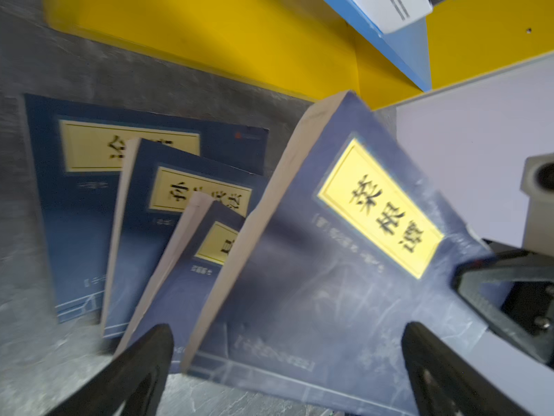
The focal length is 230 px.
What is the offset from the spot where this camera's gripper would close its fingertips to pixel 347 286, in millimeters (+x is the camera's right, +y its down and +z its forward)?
(34, -12, 24)

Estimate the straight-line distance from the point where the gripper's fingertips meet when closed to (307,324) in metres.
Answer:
0.022

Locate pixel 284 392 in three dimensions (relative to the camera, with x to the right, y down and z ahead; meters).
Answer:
(0.004, 0.082, 0.112)

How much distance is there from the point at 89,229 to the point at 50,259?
0.024 m

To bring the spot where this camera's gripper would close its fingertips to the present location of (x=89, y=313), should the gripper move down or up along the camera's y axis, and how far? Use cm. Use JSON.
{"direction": "down", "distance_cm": 2.0}

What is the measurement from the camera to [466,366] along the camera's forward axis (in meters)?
0.069

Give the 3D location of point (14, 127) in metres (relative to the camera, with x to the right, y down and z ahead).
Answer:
(-0.159, -0.045, 0.145)

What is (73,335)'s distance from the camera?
161 millimetres

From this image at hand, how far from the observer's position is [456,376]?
66mm

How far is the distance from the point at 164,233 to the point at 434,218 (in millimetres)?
186

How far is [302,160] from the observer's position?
9.6 centimetres

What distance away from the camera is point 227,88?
10.36 inches

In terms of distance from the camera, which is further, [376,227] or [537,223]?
[537,223]

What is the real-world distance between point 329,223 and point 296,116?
11.17 inches

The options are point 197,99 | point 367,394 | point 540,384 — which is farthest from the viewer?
point 540,384

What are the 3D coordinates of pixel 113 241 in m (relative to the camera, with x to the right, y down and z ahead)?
(-0.112, 0.021, 0.163)

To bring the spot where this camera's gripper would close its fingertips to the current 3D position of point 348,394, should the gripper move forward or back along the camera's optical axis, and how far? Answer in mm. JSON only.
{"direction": "forward", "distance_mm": 39}

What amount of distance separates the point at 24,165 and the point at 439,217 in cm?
25.5

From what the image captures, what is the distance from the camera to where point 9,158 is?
143 mm

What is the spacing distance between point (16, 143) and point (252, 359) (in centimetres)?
18.3

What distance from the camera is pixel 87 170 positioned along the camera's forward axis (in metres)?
0.154

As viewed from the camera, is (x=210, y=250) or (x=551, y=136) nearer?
(x=210, y=250)

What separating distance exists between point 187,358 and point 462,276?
0.169 m

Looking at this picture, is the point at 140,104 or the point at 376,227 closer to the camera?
the point at 376,227

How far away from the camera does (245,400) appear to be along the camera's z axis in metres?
0.264

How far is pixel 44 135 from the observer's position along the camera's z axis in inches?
5.44

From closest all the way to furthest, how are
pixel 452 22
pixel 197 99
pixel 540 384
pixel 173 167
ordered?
1. pixel 173 167
2. pixel 197 99
3. pixel 452 22
4. pixel 540 384
